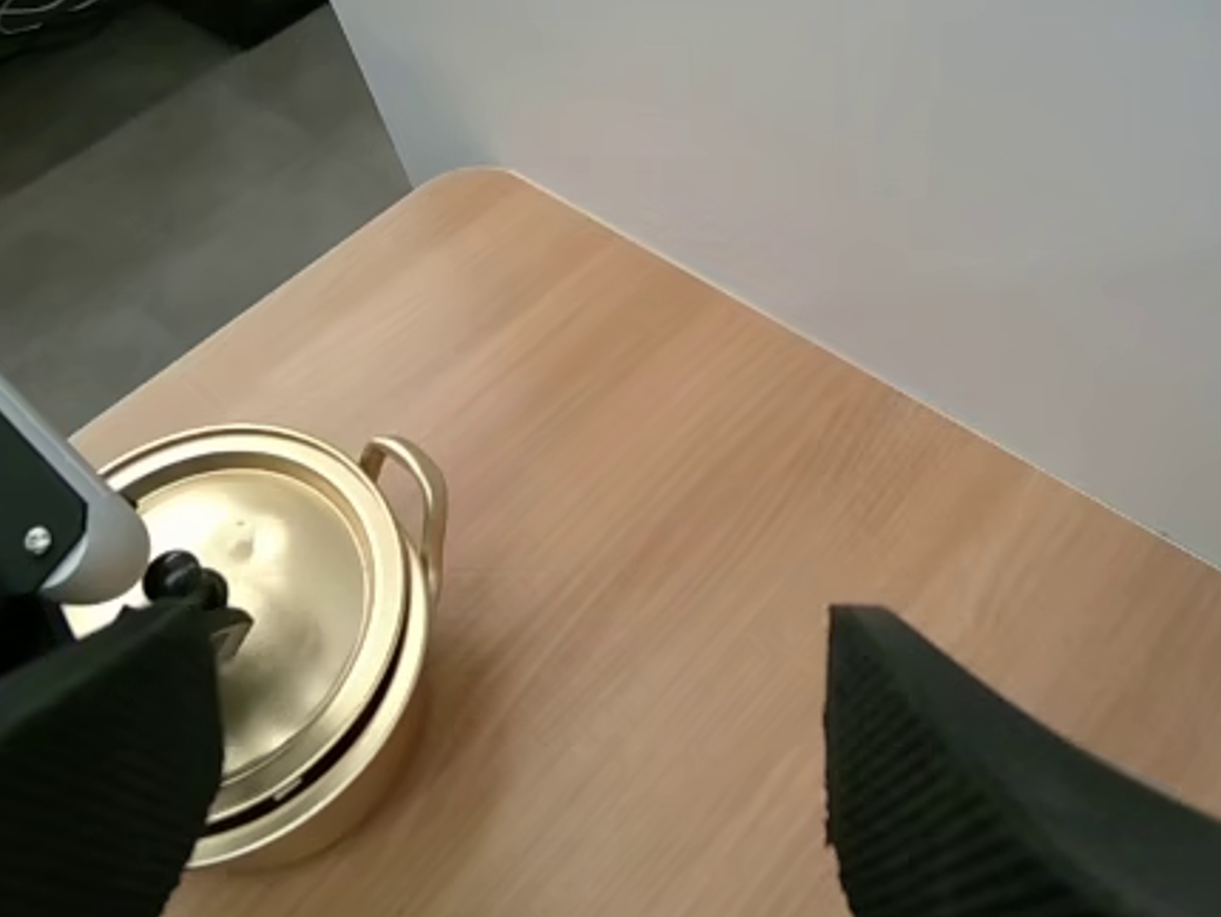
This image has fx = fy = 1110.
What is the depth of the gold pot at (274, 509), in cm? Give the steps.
Actual size ≈ 16.9 cm
Edges: (263, 431), (352, 827)
Apparent size = √((352 - 263)² + (827 - 431)²) = 406 px
Distance from the camera = focal length × actual size / apparent size = 1110 × 16.9 / 406 = 46.2 cm
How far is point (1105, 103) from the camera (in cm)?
36.3
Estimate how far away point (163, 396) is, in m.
0.635
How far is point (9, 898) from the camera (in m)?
0.080
